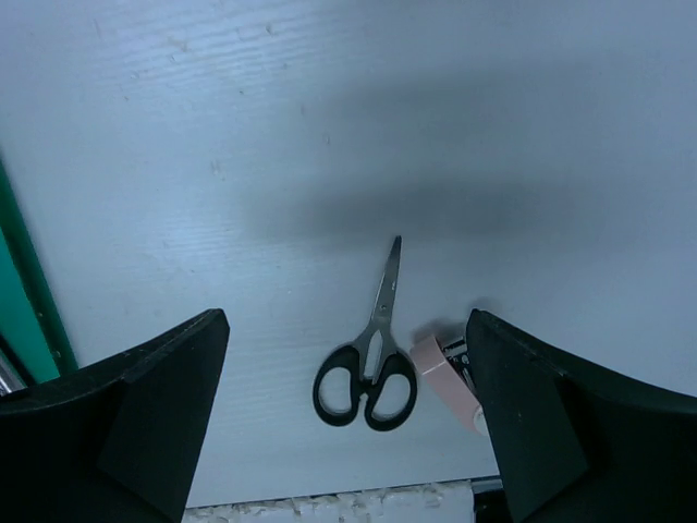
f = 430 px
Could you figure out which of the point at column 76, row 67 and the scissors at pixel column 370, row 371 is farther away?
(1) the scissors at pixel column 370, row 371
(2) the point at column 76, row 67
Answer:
1
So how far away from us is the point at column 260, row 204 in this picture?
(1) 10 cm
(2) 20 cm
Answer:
2
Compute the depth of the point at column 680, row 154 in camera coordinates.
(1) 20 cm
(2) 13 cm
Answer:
1
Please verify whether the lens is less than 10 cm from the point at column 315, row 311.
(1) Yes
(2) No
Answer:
2
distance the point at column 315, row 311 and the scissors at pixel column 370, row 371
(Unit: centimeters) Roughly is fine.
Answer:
5 cm
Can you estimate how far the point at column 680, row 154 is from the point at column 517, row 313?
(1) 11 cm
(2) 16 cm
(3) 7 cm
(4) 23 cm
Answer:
1
